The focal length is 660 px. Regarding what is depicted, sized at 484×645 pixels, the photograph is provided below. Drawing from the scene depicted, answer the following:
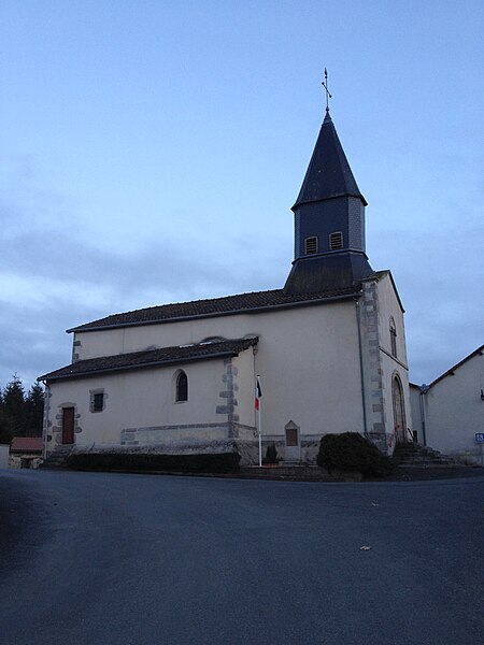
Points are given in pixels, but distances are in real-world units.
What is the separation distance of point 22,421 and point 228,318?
5218 centimetres

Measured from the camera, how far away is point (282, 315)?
27.5 meters

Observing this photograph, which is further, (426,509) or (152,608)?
(426,509)

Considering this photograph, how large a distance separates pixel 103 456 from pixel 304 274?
11387mm

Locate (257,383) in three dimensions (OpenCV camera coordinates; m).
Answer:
(0.61, 2.36, 25.53)

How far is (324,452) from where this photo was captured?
20.5 meters

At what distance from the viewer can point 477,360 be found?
3475cm

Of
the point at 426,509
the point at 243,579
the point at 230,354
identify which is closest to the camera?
the point at 243,579

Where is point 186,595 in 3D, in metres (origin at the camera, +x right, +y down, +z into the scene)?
(-0.51, 2.49, 6.00)

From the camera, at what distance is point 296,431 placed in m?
26.0

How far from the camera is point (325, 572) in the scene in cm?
673

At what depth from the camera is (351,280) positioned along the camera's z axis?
27.4m

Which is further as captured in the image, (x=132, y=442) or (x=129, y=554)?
(x=132, y=442)

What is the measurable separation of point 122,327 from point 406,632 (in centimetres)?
2748

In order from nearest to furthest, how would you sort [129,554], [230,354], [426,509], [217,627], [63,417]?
1. [217,627]
2. [129,554]
3. [426,509]
4. [230,354]
5. [63,417]

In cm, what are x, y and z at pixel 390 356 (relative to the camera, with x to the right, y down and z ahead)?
(621, 141, 2738)

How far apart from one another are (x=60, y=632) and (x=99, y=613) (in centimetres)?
49

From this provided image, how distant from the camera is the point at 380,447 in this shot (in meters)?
24.0

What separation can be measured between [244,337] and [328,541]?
64.8 ft

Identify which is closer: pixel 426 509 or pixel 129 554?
pixel 129 554

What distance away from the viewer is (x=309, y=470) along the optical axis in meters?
20.4

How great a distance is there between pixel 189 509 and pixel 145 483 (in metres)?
5.81

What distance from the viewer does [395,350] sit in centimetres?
2859
